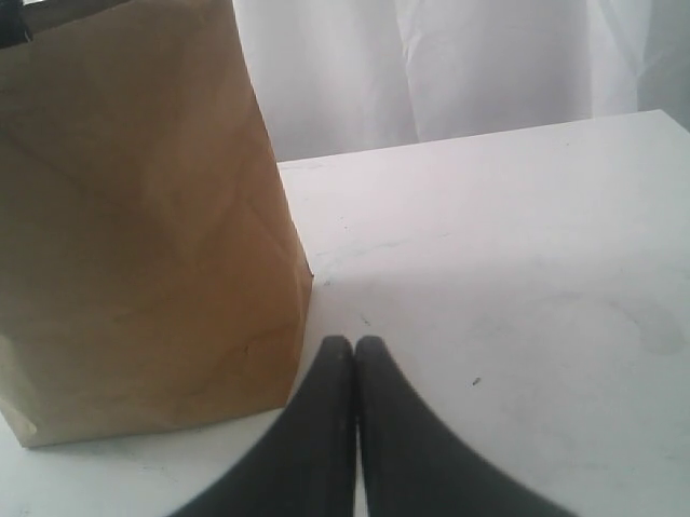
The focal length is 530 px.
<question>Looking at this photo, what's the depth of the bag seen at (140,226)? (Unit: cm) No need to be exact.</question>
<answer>It's roughly 27 cm from the lens.</answer>
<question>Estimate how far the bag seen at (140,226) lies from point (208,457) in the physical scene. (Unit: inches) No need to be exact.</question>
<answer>~6 in</answer>
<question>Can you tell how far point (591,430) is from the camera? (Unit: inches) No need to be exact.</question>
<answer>12 in, roughly.</answer>
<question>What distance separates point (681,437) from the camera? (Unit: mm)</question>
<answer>299 mm from the camera.</answer>
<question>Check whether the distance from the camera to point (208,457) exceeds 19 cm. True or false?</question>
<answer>true</answer>
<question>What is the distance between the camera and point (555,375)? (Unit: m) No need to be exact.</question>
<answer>Its depth is about 0.35 m.</answer>
